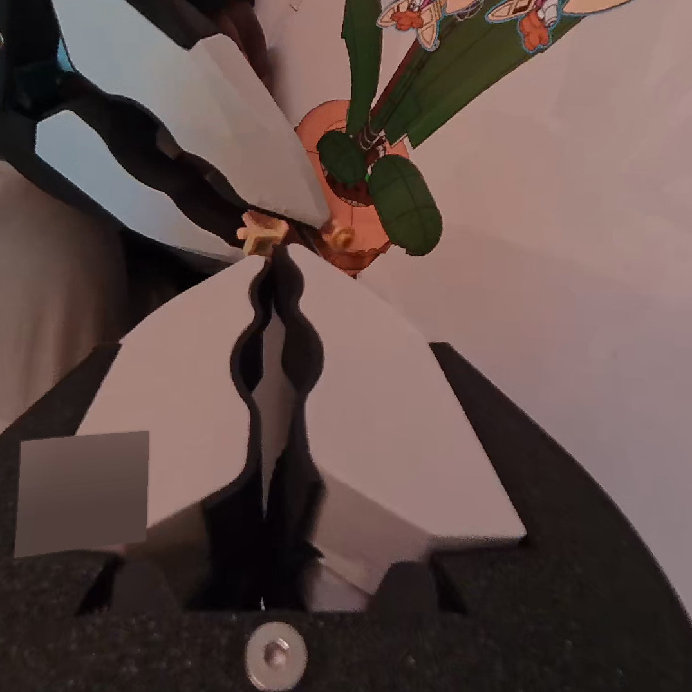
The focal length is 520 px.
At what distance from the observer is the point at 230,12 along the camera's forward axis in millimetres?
142

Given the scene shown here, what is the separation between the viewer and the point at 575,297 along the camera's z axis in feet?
0.333

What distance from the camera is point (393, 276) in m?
0.132

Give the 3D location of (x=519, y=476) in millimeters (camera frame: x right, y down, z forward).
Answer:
(23, 17, 77)

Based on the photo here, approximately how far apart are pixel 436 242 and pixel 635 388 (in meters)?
0.050

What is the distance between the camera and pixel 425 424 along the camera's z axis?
0.082 metres

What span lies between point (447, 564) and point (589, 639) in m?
0.015

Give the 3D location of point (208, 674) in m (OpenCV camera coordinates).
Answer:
(-0.013, 0.030, 0.050)

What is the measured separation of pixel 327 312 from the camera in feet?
0.336

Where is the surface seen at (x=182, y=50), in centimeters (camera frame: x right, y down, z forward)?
(-3.9, -7.1, 11.3)

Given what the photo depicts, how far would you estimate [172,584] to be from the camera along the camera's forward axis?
7.1cm

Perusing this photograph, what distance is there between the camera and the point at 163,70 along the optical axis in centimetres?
11.7

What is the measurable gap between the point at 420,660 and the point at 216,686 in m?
0.019

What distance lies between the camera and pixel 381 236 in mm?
136

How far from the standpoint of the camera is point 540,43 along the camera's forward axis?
10.8 centimetres
